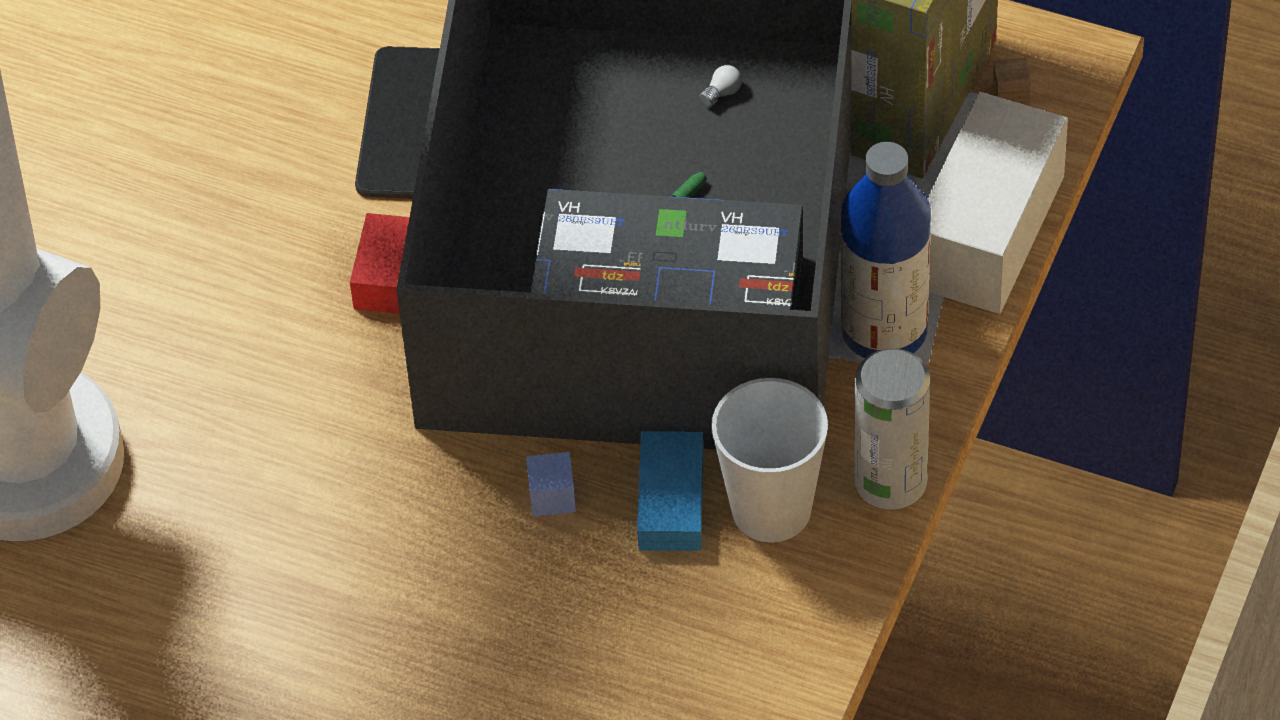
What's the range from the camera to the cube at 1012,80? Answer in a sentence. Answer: The cube at 1012,80 has a depth from the camera of 3.37m.
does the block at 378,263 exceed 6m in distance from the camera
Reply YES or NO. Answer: NO
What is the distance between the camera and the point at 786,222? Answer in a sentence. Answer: The distance from the camera to the point at 786,222 comes out to 3.25m.
